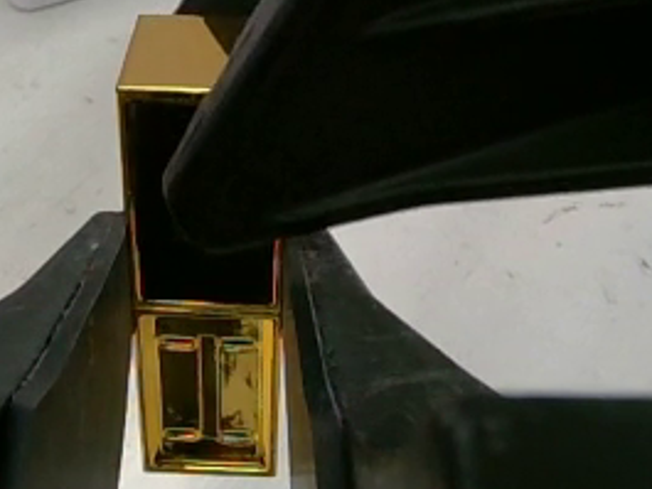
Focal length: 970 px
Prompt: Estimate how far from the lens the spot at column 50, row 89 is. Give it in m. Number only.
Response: 0.376

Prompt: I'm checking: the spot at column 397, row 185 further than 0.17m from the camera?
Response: No

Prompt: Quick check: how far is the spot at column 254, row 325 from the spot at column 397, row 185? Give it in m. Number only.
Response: 0.041

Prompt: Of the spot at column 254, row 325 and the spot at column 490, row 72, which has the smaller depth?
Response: spot at column 490, row 72

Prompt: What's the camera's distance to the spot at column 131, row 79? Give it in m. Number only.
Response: 0.122

